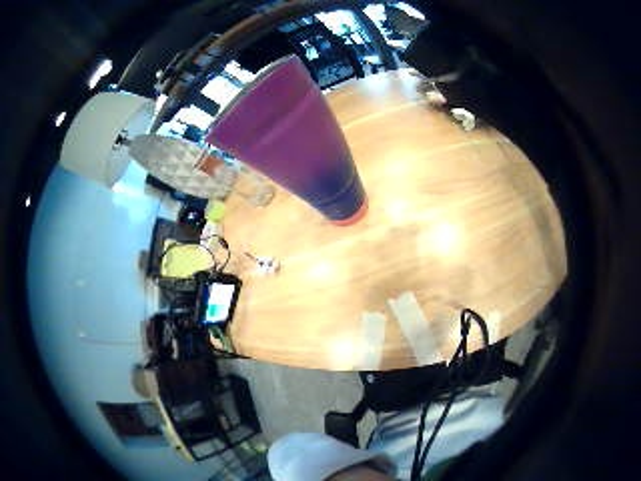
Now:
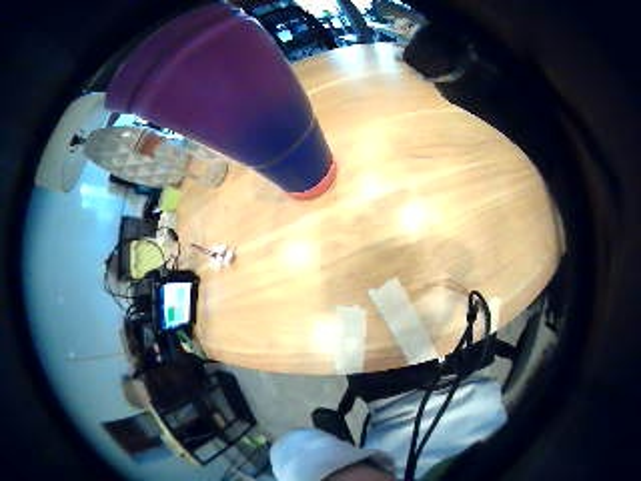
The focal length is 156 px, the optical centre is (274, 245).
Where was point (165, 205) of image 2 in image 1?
[210, 215]
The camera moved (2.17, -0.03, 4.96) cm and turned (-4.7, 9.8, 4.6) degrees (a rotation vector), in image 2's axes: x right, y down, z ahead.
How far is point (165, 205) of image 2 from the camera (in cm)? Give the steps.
In image 1: (210, 215)
Lens distortion: too large to triangulate
Depth ~ 39.4 cm
